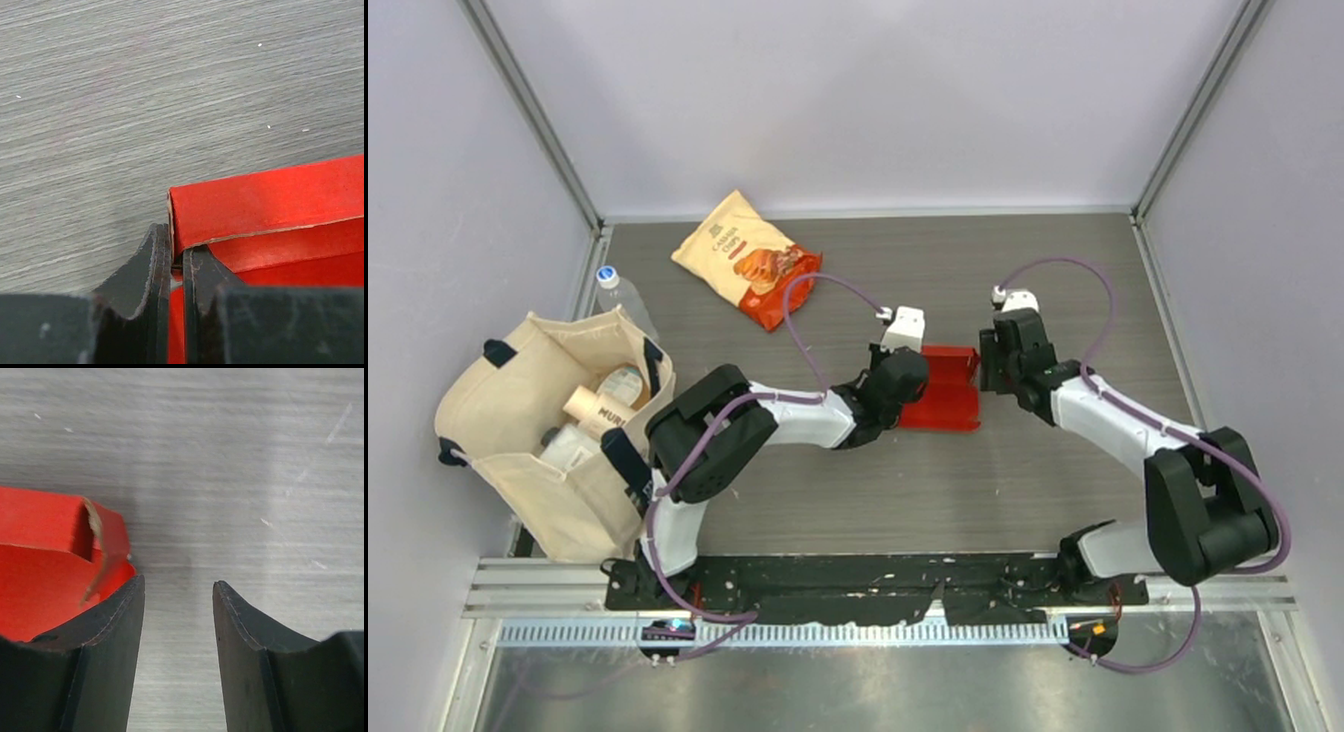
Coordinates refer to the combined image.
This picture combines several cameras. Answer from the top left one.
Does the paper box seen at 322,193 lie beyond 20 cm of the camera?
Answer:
No.
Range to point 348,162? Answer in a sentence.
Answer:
The camera is 12.2 cm from point 348,162.
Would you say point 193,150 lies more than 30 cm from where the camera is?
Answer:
No.
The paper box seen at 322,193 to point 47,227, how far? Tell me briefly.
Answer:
Roughly 14.5 cm.
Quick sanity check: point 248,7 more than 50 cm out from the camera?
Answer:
No.
